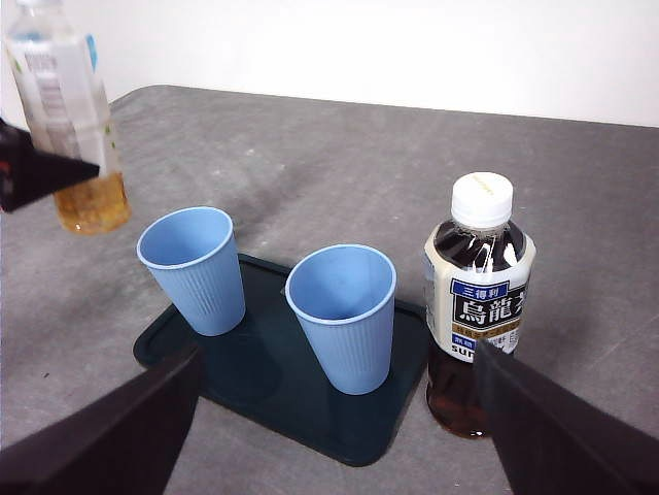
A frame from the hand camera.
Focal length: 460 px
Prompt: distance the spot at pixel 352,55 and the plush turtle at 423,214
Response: Can't see any plush turtle.

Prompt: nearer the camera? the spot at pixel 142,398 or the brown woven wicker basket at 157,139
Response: Can't see any brown woven wicker basket.

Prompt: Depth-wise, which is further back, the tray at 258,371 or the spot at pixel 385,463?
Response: The tray at 258,371.

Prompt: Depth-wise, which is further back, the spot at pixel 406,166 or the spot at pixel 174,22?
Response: The spot at pixel 174,22.

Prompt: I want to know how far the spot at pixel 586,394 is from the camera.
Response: ~36.5 cm.

